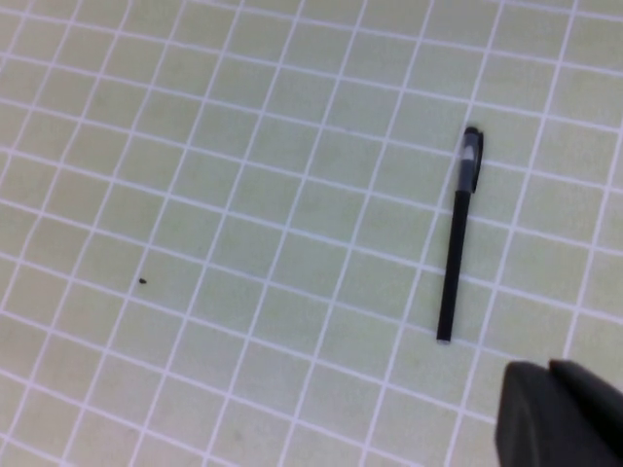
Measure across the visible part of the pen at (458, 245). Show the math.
Actual span ≈ 14.6 cm
Opposite edges: (445, 343), (474, 128)
Apparent span = √((474 − 445)² + (343 − 128)²) = 217 px
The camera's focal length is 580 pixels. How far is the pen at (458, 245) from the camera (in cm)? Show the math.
Depth = focal length × actual span ÷ apparent span = 580 × 14.6 ÷ 217 = 39.0 cm
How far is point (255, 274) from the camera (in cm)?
40.5
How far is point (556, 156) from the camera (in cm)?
38.4
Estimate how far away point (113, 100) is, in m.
0.461
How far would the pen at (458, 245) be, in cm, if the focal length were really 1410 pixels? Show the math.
Depth = focal length × actual span ÷ apparent span = 1410 × 14.6 ÷ 217 = 94.9 cm
